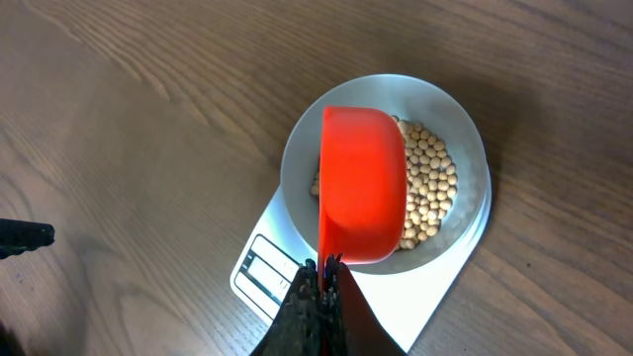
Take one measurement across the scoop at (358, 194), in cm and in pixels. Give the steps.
Real span ≈ 2.8 cm
Edges: (320, 194), (405, 196)
Span in pixels = √((405 − 320)² + (196 − 194)²) = 85 px
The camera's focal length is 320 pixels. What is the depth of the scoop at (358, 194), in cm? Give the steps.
Distance = focal length × real span / span in pixels = 320 × 2.8 / 85 = 10.5 cm
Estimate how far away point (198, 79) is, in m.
0.37
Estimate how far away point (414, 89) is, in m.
0.19
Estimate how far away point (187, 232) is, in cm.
33.7
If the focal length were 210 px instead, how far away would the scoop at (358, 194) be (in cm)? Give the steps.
Distance = focal length × real span / span in pixels = 210 × 2.8 / 85 = 6.9 cm
